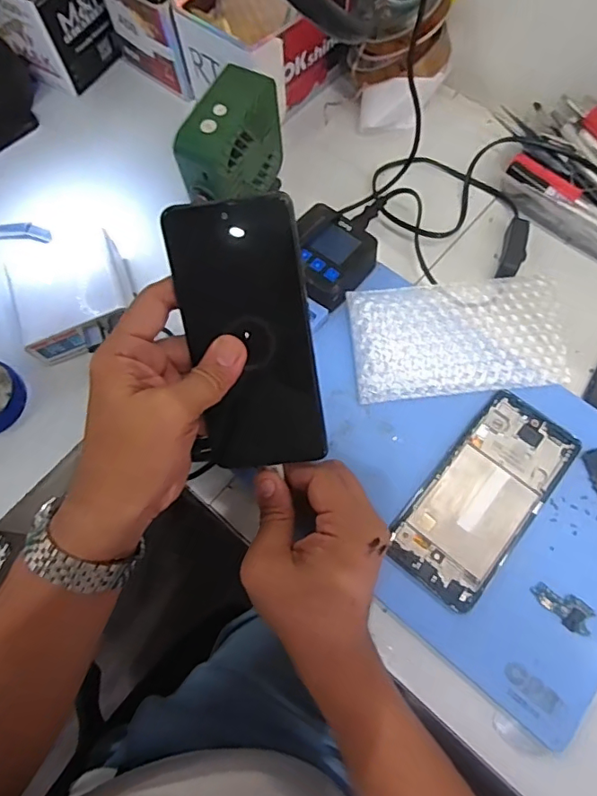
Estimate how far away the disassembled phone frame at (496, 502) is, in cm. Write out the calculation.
Opposite edges: (542, 415), (422, 586)
Real span across the line of sight: about 15.4 cm
Span in the image = sqrt((542 - 422)^2 + (586 - 415)^2) = 209 px
Focal length: about 520 px
Distance = focal length * real span / span in the image = 520 * 15.4 / 209 = 38.3 cm
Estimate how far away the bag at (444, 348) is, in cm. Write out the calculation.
Opposite edges: (353, 349), (562, 327)
Real span across the line of sight: about 17.1 cm
Span in the image = sqrt((562 - 353)^2 + (349 - 327)^2) = 210 px
Distance = focal length * real span / span in the image = 520 * 17.1 / 210 = 42.3 cm
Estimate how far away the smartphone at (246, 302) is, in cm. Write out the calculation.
Opposite edges: (225, 201), (263, 467)
Real span across the line of sight: about 15.8 cm
Span in the image = sqrt((263 - 225)^2 + (467 - 201)^2) = 269 px
Distance = focal length * real span / span in the image = 520 * 15.8 / 269 = 30.5 cm
